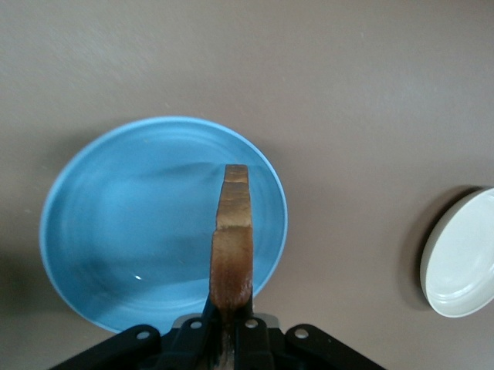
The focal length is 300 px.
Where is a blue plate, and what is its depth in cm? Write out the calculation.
Position in the image: (129, 215)
Endpoints: (45, 270), (275, 174)
Apparent span = √((275 - 45)² + (270 - 174)²) = 249 px
Real span ≈ 19.8 cm
Depth = focal length · real span / apparent span = 300 · 19.8 / 249 = 23.9 cm
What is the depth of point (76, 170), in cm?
22.1
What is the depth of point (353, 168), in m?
0.33
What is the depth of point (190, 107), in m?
0.26
